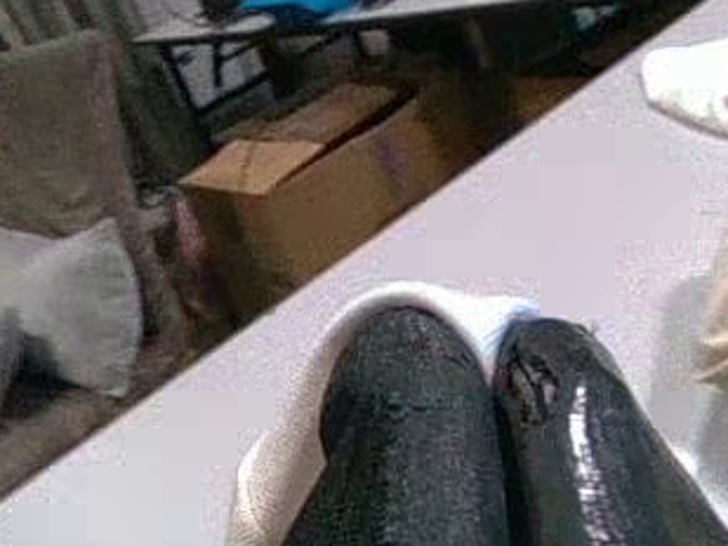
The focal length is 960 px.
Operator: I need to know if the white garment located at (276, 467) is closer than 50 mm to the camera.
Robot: No
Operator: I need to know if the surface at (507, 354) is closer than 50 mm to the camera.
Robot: No
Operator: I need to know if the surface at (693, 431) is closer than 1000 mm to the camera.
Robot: Yes
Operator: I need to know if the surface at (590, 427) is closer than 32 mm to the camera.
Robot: No
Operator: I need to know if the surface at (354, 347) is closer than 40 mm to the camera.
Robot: No
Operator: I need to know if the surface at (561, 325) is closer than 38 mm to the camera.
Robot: No
